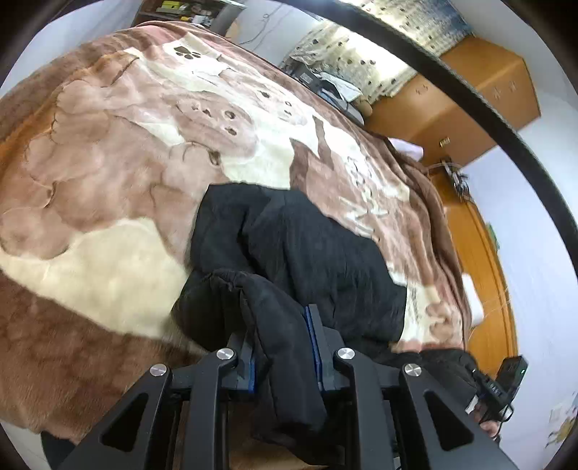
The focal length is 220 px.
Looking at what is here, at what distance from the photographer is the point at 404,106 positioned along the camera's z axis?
4.173 feet

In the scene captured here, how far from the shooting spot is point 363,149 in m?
1.009

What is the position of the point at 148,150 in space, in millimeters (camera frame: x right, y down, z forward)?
(-249, -180, 313)

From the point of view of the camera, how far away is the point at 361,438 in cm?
4.2

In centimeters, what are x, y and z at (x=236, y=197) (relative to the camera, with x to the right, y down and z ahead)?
(-8.2, -8.4, 33.8)

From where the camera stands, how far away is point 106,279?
0.213 m

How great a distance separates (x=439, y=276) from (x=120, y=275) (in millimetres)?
1031

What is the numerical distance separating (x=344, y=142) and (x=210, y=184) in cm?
76.7

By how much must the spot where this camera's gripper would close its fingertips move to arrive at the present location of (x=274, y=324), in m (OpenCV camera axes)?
(-0.006, -0.003, -0.036)

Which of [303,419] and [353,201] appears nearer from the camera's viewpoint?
[303,419]

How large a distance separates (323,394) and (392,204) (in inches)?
38.37

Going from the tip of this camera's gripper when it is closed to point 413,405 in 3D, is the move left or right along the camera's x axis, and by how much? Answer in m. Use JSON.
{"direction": "right", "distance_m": 0.039}

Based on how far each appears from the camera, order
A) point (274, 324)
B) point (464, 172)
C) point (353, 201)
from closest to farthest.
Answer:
point (274, 324), point (353, 201), point (464, 172)

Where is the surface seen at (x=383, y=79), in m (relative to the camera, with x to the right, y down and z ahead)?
(0.797, -1.446, 1.345)

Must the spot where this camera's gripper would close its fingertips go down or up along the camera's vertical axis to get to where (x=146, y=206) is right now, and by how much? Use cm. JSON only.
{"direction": "up", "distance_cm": 10.3}

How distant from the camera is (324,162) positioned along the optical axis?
0.695 meters

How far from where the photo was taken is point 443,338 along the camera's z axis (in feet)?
2.161

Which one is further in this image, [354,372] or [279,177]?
[279,177]

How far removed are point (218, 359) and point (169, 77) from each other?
24.36 inches

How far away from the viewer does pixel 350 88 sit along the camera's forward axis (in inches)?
54.68

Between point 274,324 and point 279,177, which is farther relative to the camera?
point 279,177

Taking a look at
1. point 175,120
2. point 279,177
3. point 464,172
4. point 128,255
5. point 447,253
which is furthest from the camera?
point 464,172

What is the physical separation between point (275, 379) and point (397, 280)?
67.0 centimetres

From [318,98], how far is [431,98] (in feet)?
2.978

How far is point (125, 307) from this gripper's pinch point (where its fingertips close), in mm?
225

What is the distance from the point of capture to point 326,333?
0.316 feet

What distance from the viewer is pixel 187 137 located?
384 mm
